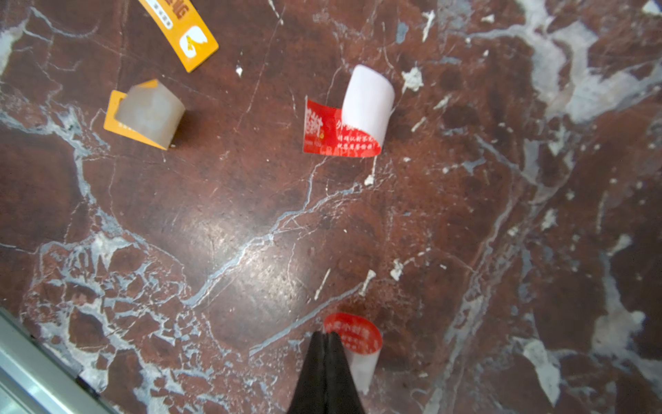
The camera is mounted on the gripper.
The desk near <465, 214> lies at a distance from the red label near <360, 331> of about 68mm.
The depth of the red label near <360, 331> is 106mm.
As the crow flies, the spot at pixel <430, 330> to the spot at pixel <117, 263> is 164mm.
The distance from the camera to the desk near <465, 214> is 104mm.
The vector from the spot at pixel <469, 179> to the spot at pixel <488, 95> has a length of 35mm.
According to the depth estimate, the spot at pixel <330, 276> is 112mm from the camera.
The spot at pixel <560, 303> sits 101mm from the camera.
